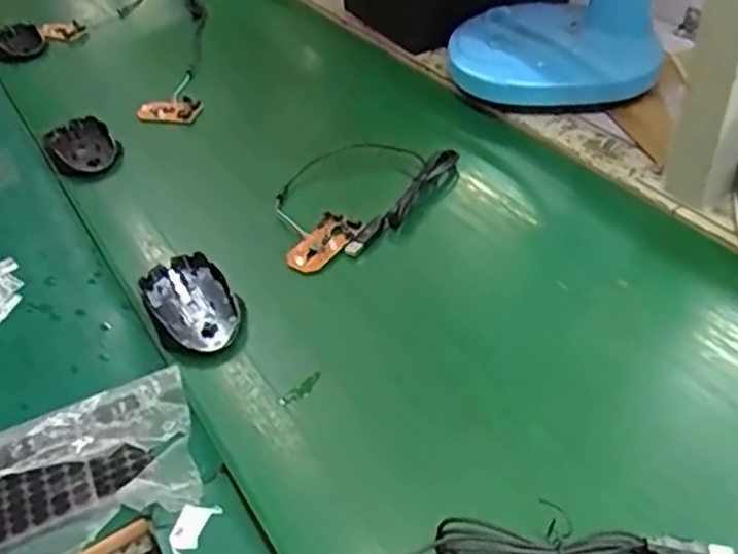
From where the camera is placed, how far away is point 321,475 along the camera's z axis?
469 mm

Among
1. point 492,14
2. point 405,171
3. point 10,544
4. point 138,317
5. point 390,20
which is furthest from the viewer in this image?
point 390,20

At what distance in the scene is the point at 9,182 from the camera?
735 millimetres

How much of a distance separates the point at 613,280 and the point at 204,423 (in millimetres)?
488

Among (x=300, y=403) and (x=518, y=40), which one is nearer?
(x=300, y=403)

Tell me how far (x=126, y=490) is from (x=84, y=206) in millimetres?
350

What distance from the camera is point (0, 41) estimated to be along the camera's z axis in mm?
1018

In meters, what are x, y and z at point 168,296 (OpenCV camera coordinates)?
(-0.161, 0.015, 0.585)

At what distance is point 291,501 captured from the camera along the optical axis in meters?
0.446

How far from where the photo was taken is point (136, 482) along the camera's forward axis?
17.41 inches

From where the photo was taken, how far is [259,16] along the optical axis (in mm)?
1151

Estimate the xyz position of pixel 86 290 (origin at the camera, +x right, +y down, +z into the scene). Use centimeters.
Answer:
(-22.8, 1.1, 58.9)

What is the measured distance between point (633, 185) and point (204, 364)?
38.5cm

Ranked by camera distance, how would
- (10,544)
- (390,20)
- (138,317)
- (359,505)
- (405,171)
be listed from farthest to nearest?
(390,20) > (405,171) > (138,317) > (359,505) > (10,544)

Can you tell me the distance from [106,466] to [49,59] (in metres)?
0.711

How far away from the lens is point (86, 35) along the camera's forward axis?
101.5 centimetres

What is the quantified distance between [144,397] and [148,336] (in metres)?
0.072

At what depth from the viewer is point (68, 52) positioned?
3.237ft

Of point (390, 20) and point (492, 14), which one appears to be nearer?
point (492, 14)

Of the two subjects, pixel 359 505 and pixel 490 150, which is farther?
pixel 490 150

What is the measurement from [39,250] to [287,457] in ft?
1.098

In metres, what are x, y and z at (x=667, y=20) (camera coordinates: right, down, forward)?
(0.298, -0.256, 0.725)

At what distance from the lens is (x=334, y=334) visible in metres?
0.536
